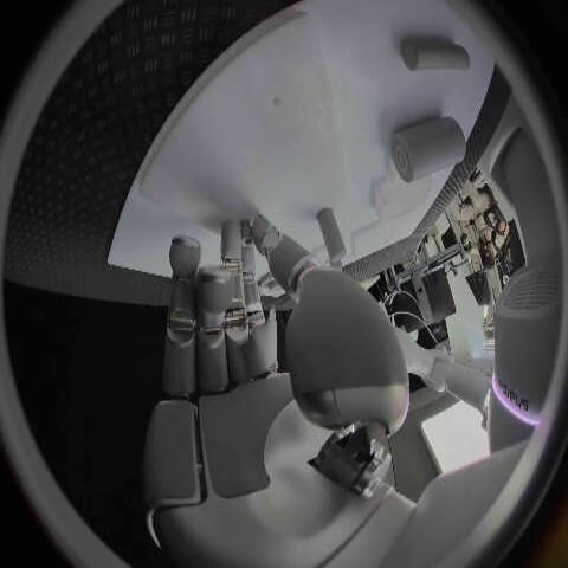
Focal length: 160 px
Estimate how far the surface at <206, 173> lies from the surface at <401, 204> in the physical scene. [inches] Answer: roughly 9.3 in
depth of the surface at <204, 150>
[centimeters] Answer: roughly 6.8 cm
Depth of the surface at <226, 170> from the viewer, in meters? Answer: roughly 0.084 m
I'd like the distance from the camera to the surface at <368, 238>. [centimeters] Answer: roughly 25.6 cm
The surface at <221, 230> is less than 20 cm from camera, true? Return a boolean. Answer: true
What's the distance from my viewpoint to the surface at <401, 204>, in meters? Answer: roughly 0.172 m
